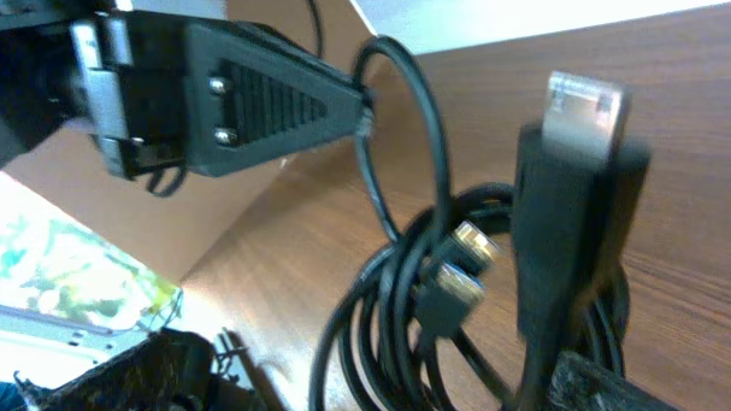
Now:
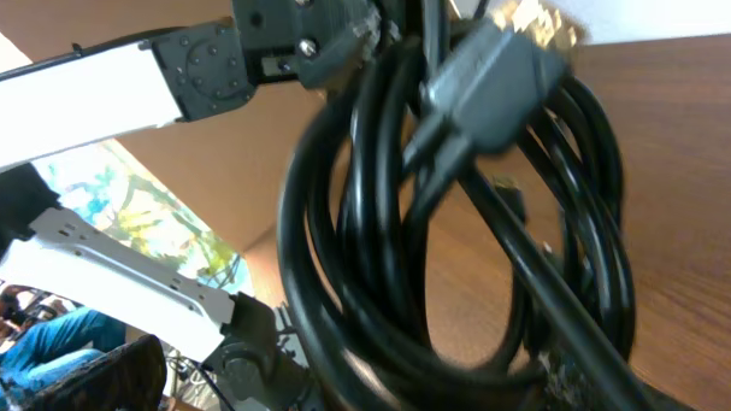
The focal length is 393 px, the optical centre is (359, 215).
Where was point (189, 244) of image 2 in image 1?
[126, 284]
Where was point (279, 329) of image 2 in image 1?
[221, 353]
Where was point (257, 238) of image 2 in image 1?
[192, 266]
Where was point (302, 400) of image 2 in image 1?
out of view
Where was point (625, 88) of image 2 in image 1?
[521, 79]
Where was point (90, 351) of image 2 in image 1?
out of view
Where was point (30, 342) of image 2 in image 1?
out of view
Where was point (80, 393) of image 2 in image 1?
on the gripper
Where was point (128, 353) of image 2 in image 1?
on the gripper
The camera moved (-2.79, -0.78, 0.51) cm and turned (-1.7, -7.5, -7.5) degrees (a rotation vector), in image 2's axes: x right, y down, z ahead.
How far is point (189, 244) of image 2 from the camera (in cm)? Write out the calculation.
Match in image 1: (126, 284)
Lens distortion: small
Corrected for the turn = (126, 284) rotated by (1.7, 7.5, 7.5) degrees = (186, 242)
Parallax in x = 186 - 189 = -3 px, too small to triangulate
Depth by eye ≈ 251.3 cm
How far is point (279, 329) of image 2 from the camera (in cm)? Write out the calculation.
Match in image 1: (221, 353)
Lens distortion: small
Corrected for the turn = (221, 353) rotated by (1.7, 7.5, 7.5) degrees = (262, 320)
Parallax in x = 262 - 279 = -17 px
Pixels from centre = 262 - 359 = -97 px
Depth = (focal length · move right - pixels from centre · move ahead) / parallax = (393 · (-2.79) - (-97) · 0.51) / (-17) = (-1096.47 - (-49.47)) / (-17) = -1047 / (-17) = 61.6 cm
